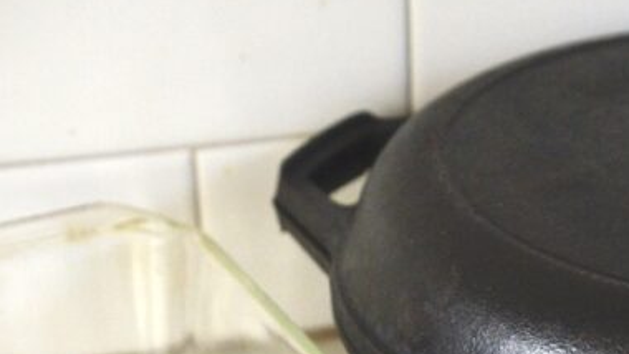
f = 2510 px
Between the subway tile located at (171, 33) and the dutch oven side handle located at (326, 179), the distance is 6.9 centimetres.
